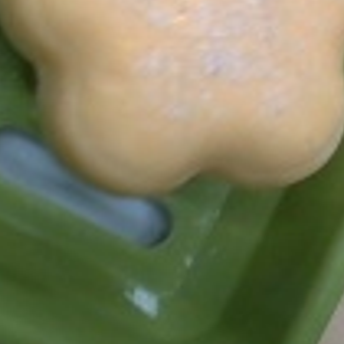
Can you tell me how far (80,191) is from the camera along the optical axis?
0.143 m

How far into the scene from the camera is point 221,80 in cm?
11.2

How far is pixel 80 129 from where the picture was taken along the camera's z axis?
10.9 cm

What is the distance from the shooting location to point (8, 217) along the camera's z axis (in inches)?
5.48

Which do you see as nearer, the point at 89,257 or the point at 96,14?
the point at 96,14

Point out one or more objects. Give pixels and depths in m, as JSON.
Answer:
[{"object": "green soap dish", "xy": [214, 306], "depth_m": 0.149}]

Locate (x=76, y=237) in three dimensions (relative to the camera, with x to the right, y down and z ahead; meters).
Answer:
(-0.020, 0.013, 0.144)

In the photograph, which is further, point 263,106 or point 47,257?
point 47,257

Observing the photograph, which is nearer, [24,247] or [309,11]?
[309,11]

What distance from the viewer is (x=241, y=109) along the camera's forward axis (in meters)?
0.114

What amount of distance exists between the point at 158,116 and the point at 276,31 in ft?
0.078

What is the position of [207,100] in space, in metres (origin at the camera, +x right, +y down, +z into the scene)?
(0.005, -0.011, 0.112)

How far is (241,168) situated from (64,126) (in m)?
0.030

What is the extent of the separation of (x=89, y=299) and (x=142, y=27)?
0.195ft

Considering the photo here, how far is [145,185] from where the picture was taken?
0.114m

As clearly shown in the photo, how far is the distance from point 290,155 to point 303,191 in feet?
0.091

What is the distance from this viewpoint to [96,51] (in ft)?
0.347

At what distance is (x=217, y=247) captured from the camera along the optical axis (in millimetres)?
152
